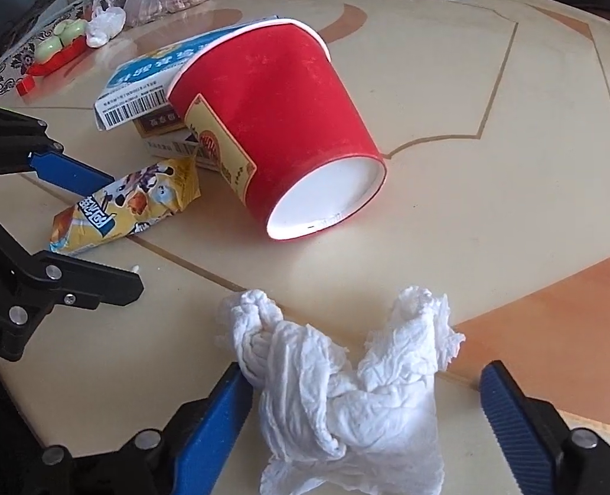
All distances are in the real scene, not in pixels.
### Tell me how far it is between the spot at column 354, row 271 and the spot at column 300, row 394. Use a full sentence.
The vector from the spot at column 354, row 271 to the spot at column 300, row 394 has a length of 67 mm.

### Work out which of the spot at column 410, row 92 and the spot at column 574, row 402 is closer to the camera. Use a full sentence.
Comparing the spot at column 410, row 92 with the spot at column 574, row 402, the nearer to the camera is the spot at column 574, row 402.

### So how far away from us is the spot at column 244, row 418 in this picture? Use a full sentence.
The range from the camera to the spot at column 244, row 418 is 106 mm.

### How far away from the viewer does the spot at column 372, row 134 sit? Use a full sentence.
From the lens, the spot at column 372, row 134 is about 198 mm away.

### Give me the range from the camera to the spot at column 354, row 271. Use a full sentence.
Measured from the camera, the spot at column 354, row 271 is 145 mm away.

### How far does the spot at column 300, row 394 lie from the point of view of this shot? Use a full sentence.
The camera's distance to the spot at column 300, row 394 comes out to 89 mm.

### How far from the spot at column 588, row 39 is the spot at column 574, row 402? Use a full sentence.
A straight line from the spot at column 574, row 402 to the spot at column 588, row 39 would be 446 mm long.

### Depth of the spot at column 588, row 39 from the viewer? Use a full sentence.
The estimated depth of the spot at column 588, row 39 from the camera is 288 mm.

